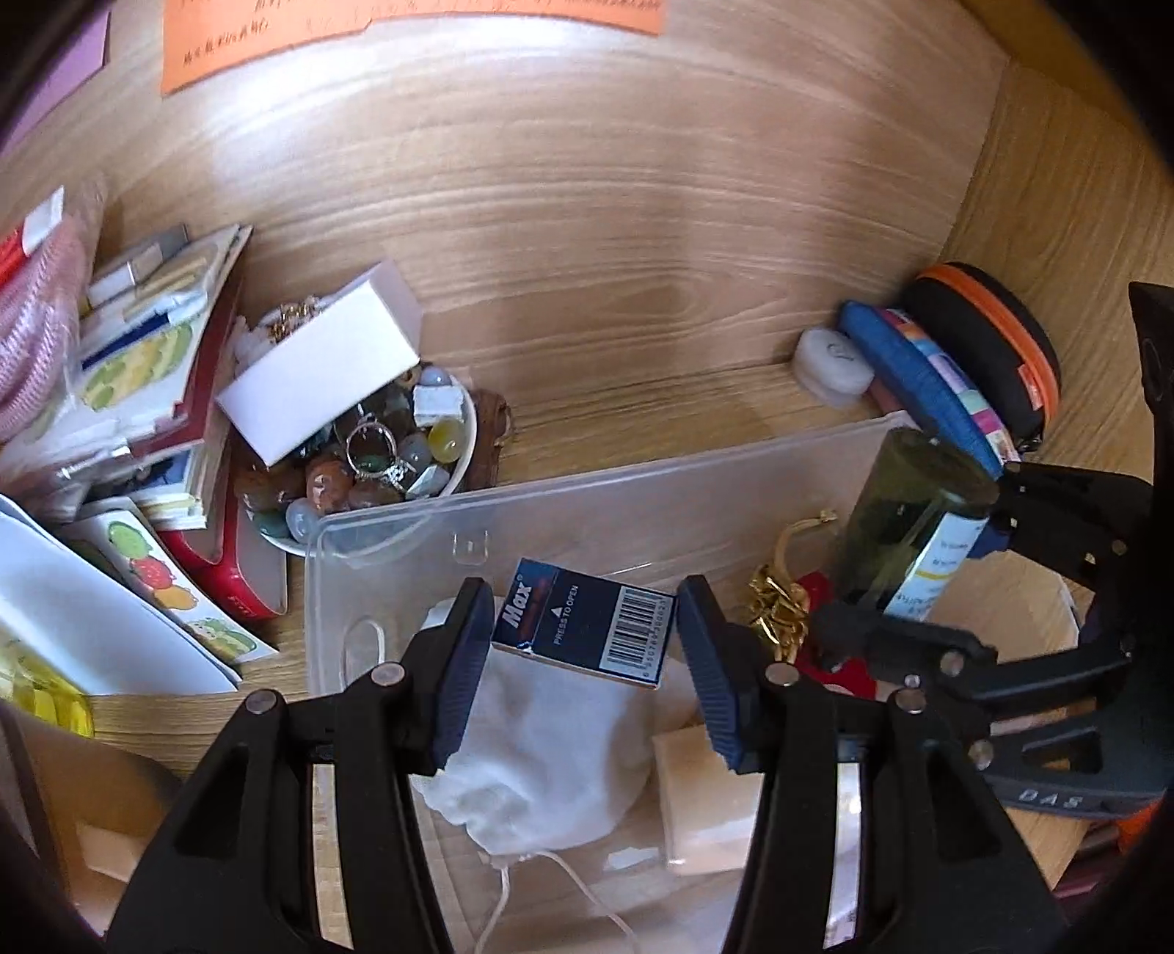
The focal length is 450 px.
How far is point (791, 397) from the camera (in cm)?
29.8
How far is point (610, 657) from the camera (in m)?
0.109
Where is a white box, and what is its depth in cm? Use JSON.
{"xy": [323, 368], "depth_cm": 12.5}
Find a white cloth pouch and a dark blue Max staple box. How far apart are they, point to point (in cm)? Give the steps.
White cloth pouch: pixel (544, 742), depth ≈ 11.3 cm
Dark blue Max staple box: pixel (584, 632), depth ≈ 11.3 cm
Gap in the image plane ≈ 3.8 cm
Depth gap = 11.3 - 11.3 = 0.0 cm
Total distance = √(gap in the image plane² + depth gap²) = √(3.8² + 0.0²) = 3.8 cm
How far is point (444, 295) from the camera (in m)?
0.194
